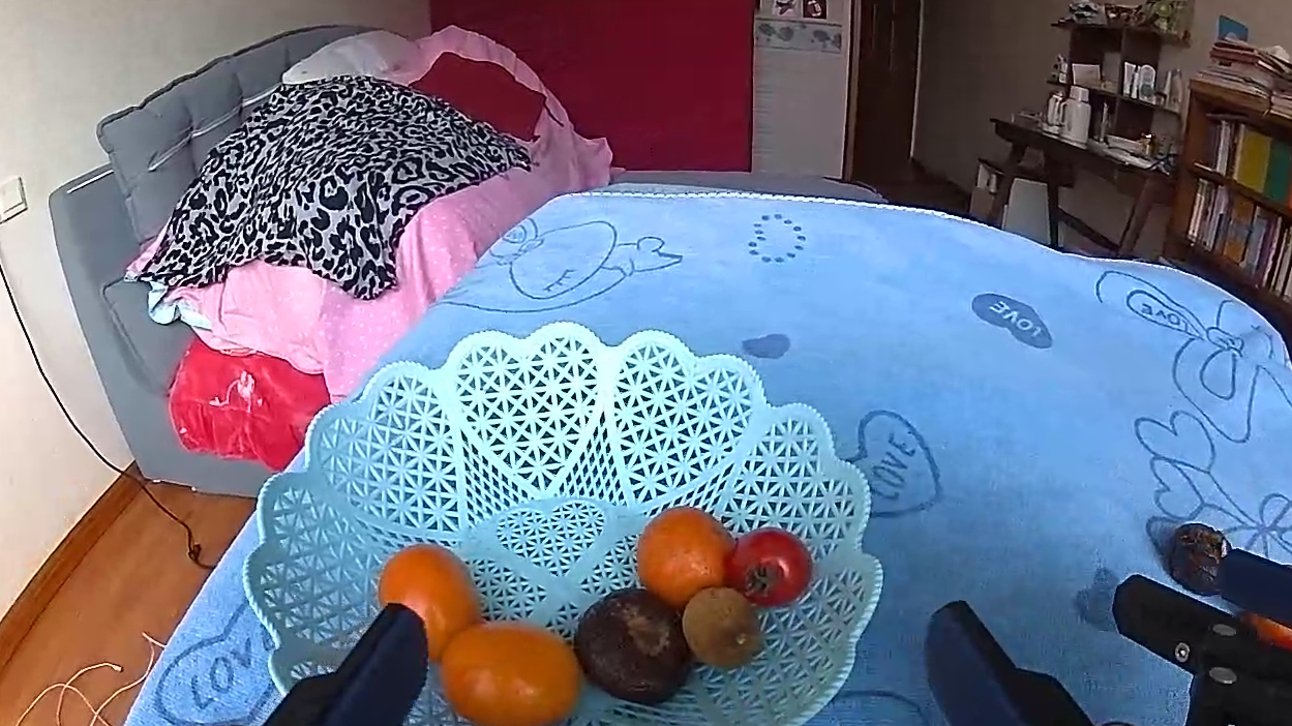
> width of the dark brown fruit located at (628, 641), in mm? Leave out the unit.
39
